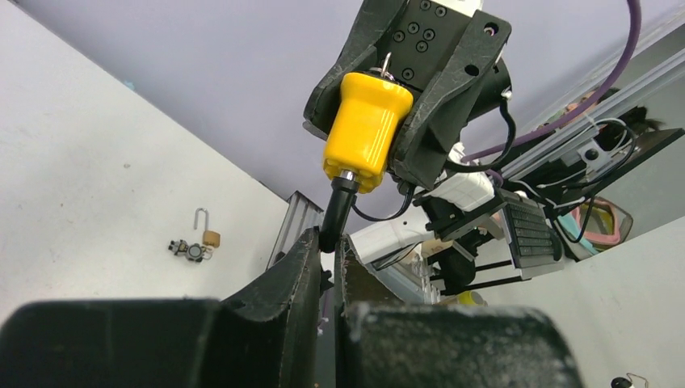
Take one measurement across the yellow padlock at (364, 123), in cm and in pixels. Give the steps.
Real size ≈ 3.4 cm
Endpoints: (346, 169), (383, 78)
Size in the image = √((383 - 346)² + (169 - 78)²) = 98 px
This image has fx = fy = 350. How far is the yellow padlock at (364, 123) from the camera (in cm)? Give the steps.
Depth = focal length · real size / size in the image = 350 · 3.4 / 98 = 12.1 cm
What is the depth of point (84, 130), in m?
0.61
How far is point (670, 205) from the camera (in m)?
2.17
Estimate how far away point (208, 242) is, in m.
0.64
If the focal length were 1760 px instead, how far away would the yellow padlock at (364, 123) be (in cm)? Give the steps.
Depth = focal length · real size / size in the image = 1760 · 3.4 / 98 = 61.1 cm
